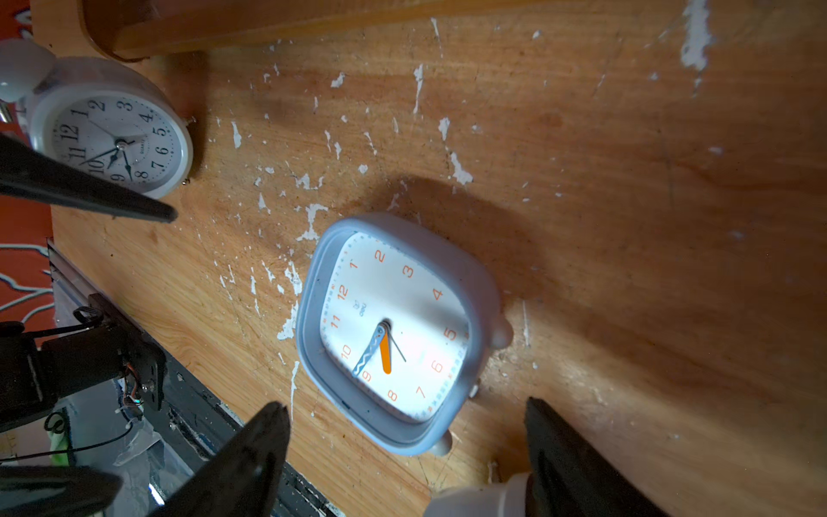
What's the spacing between the jaw tips and the white round clock @ (400,322) in meters?
=> 0.044
